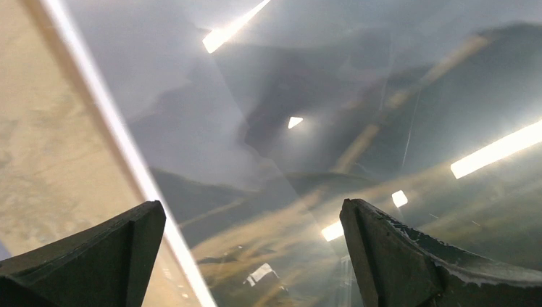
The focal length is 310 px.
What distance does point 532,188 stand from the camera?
16.6cm

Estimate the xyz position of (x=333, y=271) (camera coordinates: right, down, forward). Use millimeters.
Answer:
(43, 81, 214)

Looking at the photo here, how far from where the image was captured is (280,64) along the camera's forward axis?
0.181m

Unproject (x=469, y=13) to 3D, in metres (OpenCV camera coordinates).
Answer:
(0.096, -0.068, 0.149)

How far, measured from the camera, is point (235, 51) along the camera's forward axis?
0.609 ft

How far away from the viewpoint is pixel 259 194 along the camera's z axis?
21.2cm

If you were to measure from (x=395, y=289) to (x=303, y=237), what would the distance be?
4.79 inches

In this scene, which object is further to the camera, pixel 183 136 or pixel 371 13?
pixel 183 136

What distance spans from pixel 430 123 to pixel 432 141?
0.035 feet

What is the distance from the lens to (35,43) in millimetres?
226

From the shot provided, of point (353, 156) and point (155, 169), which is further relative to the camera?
point (155, 169)

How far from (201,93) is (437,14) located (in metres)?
0.139

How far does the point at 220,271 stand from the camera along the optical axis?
0.241 metres

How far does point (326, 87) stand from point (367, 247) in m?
0.095

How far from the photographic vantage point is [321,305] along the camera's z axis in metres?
0.226

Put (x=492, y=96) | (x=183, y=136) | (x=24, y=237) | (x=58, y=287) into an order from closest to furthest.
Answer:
(x=58, y=287) < (x=492, y=96) < (x=183, y=136) < (x=24, y=237)

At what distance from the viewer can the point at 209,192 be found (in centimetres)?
22.2

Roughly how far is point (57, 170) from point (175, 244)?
0.120m

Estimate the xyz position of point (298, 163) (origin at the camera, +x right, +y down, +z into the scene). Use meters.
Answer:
(0.017, 0.006, 0.197)

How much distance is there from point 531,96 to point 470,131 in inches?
1.20

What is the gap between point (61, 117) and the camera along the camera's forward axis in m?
0.241

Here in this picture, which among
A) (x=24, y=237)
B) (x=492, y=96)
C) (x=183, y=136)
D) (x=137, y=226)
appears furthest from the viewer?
(x=24, y=237)

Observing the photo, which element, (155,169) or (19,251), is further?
(19,251)
